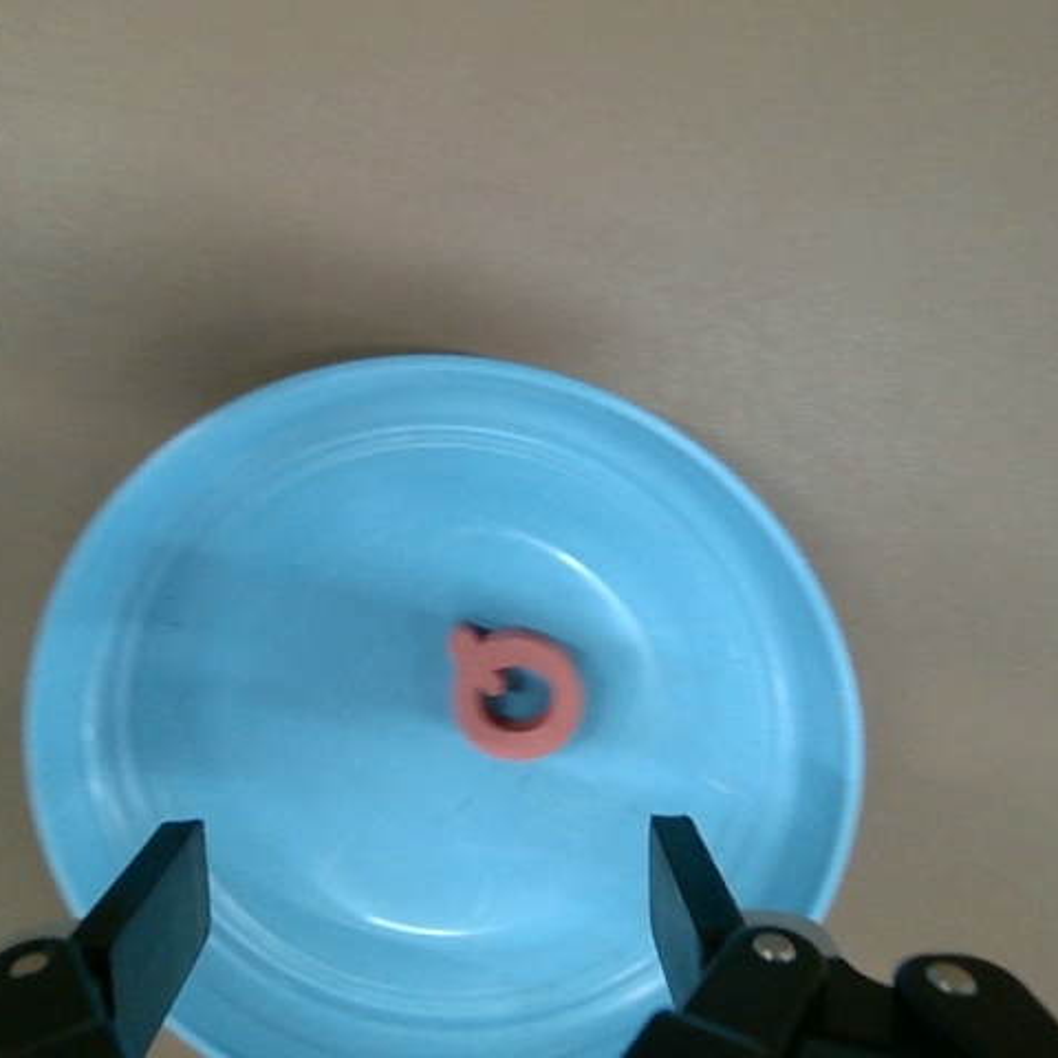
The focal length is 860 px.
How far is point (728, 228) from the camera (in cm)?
19.7
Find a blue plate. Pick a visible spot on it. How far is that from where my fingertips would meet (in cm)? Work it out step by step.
Where the fingertips would meet: pixel (427, 843), depth: about 16.4 cm
Blue plate: pixel (430, 898), depth: about 22.6 cm
Ahead = object depth - fingertip depth = 22.6 - 16.4 = 6.2 cm
Right of the fingertips: about -0.3 cm
Down from the fingertips: about 3.8 cm
Distance = sqrt(ahead^2 + right^2 + down^2) = sqrt(6.2^2 + (-0.3)^2 + 3.8^2) = 7.3 cm
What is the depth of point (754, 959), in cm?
10.4
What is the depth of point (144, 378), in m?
0.210
